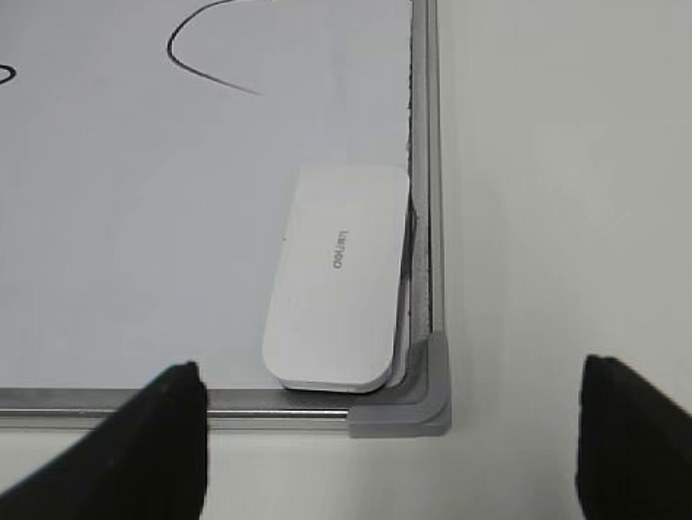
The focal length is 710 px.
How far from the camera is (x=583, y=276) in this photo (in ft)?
1.211

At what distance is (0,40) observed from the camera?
51.5 centimetres

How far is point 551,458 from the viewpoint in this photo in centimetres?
31.6

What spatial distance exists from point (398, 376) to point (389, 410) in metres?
0.018

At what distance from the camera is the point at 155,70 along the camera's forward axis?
19.12 inches

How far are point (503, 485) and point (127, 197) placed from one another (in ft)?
0.858

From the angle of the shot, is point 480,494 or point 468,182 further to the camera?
point 468,182

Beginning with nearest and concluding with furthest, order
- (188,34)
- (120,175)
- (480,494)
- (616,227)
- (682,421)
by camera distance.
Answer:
(682,421)
(480,494)
(616,227)
(120,175)
(188,34)

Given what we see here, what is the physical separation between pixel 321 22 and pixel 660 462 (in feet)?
1.523

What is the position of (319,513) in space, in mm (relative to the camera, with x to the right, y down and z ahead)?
(-11, 109, 310)

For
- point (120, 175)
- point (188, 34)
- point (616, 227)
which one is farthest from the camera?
point (188, 34)

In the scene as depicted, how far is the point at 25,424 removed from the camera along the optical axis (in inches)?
13.55

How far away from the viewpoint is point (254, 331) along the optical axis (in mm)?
364

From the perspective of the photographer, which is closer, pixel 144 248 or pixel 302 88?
pixel 144 248

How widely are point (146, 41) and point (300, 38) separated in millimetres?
106

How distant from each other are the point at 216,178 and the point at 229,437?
161 mm

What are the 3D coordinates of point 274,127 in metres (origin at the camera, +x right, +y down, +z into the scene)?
(-0.044, -0.082, 0.448)

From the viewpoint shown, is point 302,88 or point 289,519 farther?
point 302,88

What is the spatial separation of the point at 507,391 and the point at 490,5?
0.300 meters

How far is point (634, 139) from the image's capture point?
0.423 metres

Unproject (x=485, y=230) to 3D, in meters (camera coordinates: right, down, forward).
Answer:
(0.077, -0.016, 0.391)

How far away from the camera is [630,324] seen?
351 millimetres

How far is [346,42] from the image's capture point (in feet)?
1.607
